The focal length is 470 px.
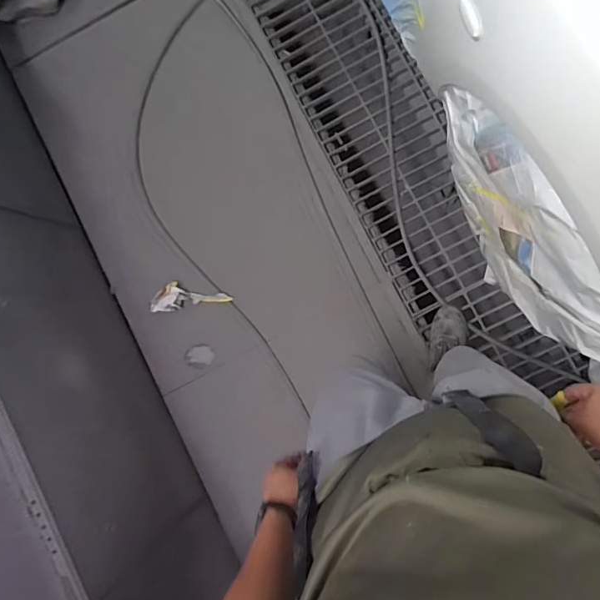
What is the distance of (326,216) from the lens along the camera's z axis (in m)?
1.443

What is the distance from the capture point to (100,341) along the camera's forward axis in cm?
132.7

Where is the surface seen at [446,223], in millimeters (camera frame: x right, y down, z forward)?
(503, -264, 1533)

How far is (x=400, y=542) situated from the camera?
33.3cm

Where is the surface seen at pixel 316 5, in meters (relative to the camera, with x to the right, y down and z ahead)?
(0.058, -0.950, 1.460)

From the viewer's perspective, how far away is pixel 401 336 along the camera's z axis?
1.367 m

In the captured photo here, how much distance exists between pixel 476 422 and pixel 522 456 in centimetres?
7.3

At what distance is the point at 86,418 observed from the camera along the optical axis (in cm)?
115.5

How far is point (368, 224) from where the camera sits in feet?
4.571

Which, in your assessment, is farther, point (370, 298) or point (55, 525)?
point (370, 298)

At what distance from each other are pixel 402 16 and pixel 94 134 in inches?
39.27

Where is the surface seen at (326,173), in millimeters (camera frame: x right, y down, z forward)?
(87, -390, 1415)

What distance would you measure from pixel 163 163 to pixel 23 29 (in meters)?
0.692

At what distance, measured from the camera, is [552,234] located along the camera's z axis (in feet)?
2.631

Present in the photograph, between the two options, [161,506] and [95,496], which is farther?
[161,506]

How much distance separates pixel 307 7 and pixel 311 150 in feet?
1.561

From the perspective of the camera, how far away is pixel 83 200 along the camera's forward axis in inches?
59.72

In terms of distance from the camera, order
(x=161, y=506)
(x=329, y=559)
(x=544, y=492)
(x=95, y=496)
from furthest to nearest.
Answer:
1. (x=161, y=506)
2. (x=95, y=496)
3. (x=329, y=559)
4. (x=544, y=492)

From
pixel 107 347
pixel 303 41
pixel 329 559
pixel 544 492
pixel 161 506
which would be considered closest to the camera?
pixel 544 492

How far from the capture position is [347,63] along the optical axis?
4.773ft

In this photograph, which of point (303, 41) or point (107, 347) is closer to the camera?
point (107, 347)

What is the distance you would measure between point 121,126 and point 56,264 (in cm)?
46.5

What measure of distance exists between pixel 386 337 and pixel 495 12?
2.985 ft
